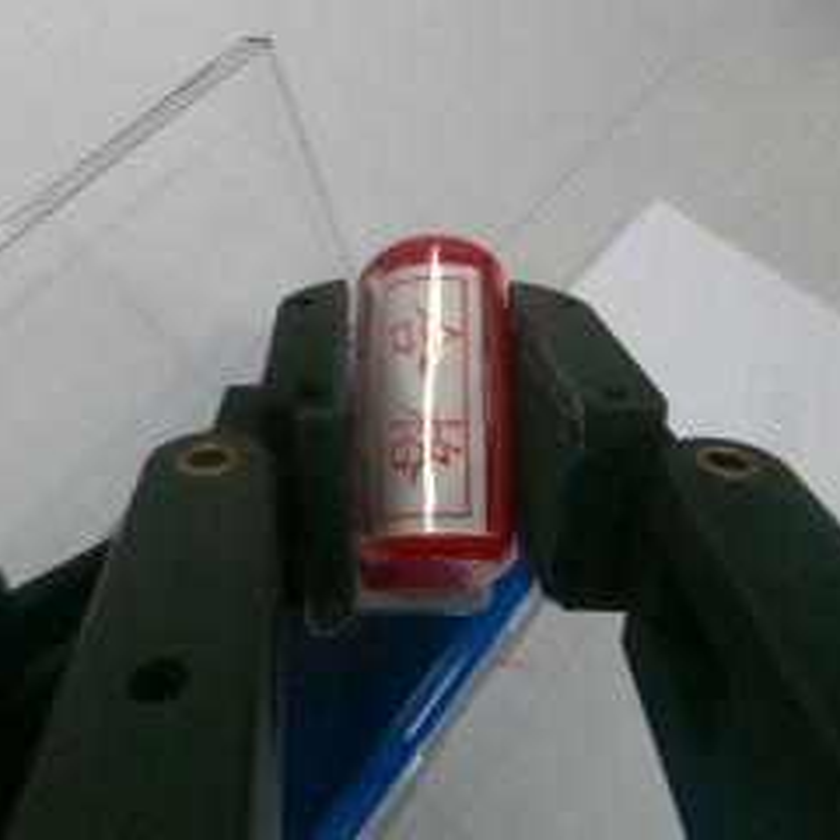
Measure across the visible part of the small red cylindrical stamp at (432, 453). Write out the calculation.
Real size ≈ 5.0 cm
Opposite edges: (424, 236), (438, 589)
Size in the image = √((438 - 424)² + (589 - 236)²) = 353 px
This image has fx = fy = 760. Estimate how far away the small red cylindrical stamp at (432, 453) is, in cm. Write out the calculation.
Distance = focal length × real size / size in the image = 760 × 5.0 / 353 = 10.8 cm
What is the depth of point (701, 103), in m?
0.29
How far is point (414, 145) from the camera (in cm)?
27.2
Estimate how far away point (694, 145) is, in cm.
27.8
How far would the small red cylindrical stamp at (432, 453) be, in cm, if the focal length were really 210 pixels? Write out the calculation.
Distance = focal length × real size / size in the image = 210 × 5.0 / 353 = 3.0 cm
